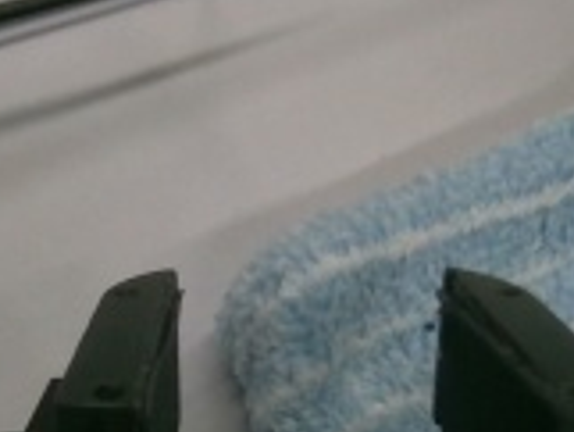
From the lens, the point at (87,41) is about 6.7 inches away.
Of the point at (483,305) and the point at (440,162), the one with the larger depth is the point at (440,162).
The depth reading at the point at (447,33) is 8.1 inches.
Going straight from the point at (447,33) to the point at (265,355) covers 4.4 inches.
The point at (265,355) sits 5.1 inches from the camera.
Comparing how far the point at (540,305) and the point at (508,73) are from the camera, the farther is the point at (508,73).
